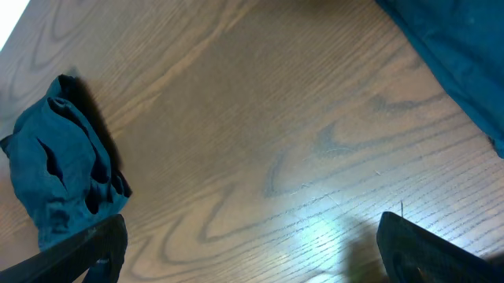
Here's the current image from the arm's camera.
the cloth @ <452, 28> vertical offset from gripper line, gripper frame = 6.8 cm up
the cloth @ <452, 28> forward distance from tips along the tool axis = 19.4 cm
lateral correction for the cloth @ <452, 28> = right
